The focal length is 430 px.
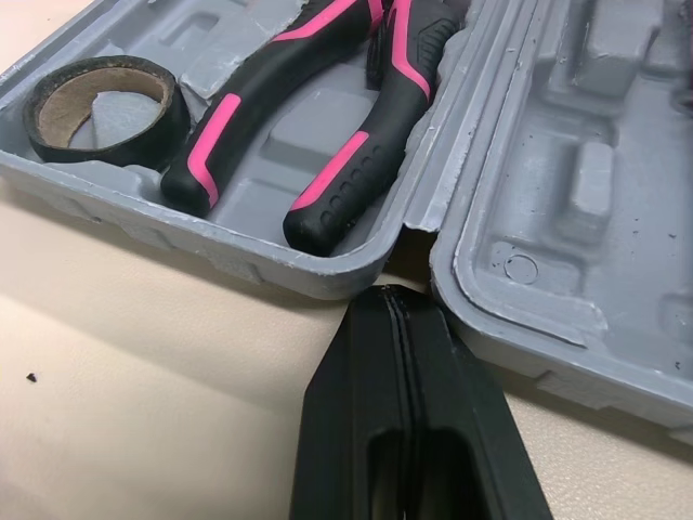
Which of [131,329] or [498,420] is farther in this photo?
[131,329]

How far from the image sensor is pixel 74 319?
9.9 cm

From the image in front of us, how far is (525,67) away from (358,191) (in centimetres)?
6.2

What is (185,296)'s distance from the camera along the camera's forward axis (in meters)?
0.10

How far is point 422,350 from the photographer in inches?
2.78

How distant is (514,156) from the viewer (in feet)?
0.39

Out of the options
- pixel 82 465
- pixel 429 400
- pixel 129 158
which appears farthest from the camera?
pixel 129 158

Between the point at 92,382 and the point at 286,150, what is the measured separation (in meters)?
0.07

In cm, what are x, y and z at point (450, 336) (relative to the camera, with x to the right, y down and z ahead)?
(1.9, 1.4, 7.8)

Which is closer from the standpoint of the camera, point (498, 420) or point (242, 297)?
point (498, 420)

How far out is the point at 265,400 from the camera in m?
0.09

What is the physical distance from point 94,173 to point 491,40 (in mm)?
113

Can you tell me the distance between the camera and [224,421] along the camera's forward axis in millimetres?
87

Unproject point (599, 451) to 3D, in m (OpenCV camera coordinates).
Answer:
(0.048, 0.037, 0.081)

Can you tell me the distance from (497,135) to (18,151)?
124mm

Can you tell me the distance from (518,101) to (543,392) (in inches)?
2.81

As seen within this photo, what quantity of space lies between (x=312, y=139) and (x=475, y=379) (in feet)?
0.25

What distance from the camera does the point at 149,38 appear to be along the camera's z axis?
0.475 feet

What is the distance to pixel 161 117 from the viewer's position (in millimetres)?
112

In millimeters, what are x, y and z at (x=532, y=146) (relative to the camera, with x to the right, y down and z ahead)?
(52, -32, 121)

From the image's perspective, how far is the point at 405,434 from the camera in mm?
58

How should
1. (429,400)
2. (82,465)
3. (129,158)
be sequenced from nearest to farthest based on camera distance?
(429,400)
(82,465)
(129,158)

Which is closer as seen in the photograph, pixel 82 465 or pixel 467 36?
pixel 82 465
